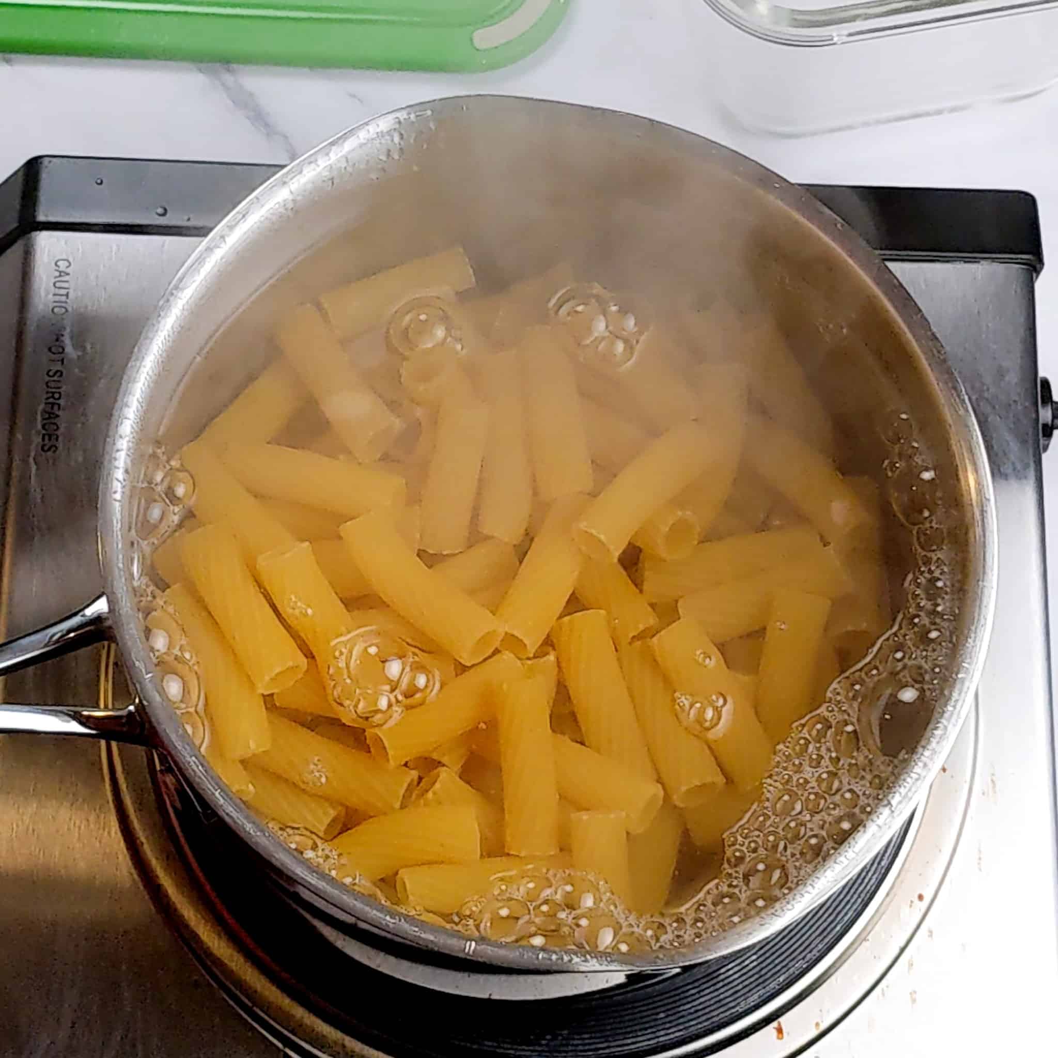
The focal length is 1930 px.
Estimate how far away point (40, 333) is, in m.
0.462
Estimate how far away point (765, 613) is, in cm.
43.0
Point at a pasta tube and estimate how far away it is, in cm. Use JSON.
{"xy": [504, 453], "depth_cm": 43.7}
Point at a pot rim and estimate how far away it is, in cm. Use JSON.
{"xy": [385, 914], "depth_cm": 35.4}
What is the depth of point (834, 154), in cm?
50.8
